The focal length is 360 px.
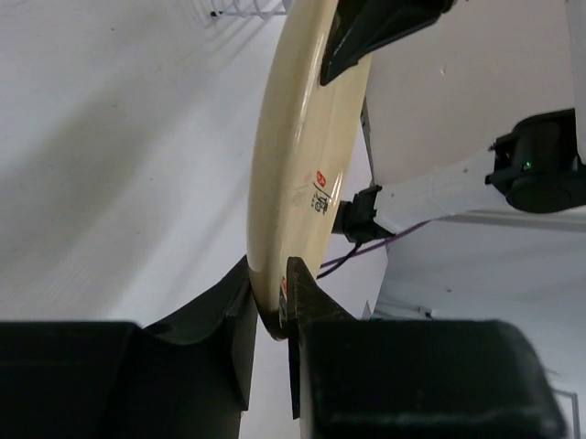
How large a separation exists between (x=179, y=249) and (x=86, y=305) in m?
0.11

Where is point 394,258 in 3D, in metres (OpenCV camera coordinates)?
(0.378, 0.124, 1.259)

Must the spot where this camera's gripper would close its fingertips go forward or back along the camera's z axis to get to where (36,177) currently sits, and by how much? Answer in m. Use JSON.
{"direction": "forward", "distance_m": 0.108}

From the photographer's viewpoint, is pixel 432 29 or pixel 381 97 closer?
pixel 432 29

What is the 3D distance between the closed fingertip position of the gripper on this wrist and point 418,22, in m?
0.14

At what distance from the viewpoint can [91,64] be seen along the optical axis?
0.28 metres

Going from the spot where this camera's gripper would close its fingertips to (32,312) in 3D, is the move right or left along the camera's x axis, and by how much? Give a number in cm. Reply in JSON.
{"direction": "left", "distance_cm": 18.2}

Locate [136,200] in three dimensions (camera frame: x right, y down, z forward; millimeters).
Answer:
(-139, -21, 334)

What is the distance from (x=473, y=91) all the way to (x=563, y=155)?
0.40 metres

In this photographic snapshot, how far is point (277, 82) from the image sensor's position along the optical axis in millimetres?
100

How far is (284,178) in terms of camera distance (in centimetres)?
10.0

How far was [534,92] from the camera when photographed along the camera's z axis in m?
0.66

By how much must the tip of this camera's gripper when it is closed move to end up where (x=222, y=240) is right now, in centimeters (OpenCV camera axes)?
(-7.4, 0.4, 29.7)

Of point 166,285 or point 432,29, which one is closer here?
point 166,285

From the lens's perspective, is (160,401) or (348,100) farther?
(348,100)

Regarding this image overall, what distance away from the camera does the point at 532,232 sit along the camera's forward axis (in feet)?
3.15

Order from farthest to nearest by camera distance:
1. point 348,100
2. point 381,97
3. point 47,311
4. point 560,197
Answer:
point 381,97 > point 560,197 > point 47,311 > point 348,100

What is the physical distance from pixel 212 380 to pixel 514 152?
0.44 meters

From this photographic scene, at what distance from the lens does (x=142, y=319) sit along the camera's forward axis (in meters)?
0.35

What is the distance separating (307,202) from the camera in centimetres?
19.3

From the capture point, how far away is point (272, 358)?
571 mm

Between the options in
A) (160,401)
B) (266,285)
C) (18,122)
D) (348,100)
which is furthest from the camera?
(18,122)

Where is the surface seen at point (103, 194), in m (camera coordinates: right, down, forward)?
(-0.156, -0.024, 0.304)

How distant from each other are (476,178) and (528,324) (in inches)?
47.20

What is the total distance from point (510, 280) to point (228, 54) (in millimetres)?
1148

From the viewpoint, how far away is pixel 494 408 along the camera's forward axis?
0.097 feet

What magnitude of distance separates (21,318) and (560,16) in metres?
0.80
